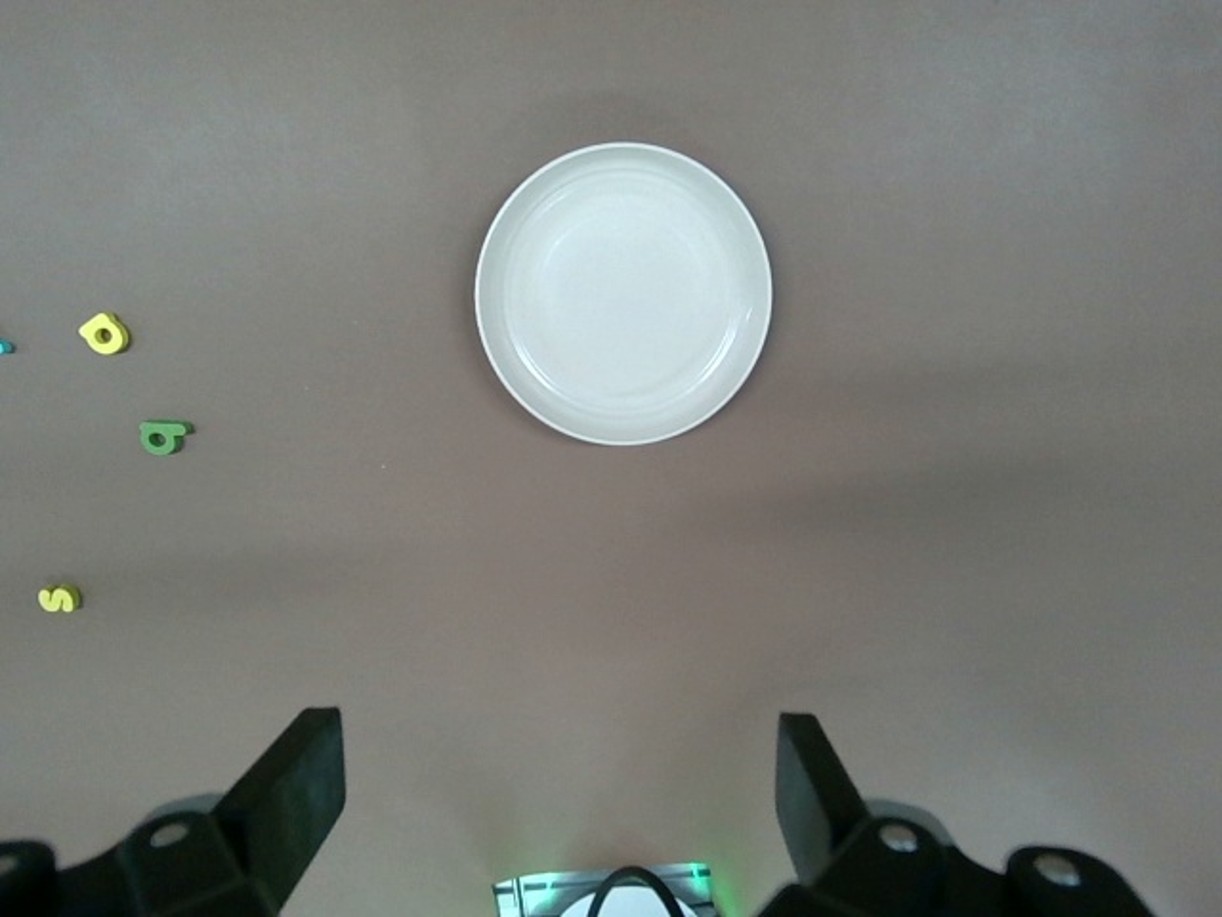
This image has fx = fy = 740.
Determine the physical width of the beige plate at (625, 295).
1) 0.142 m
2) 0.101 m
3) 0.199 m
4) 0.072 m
3) 0.199 m
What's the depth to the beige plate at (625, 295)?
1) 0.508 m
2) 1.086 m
1) 0.508 m
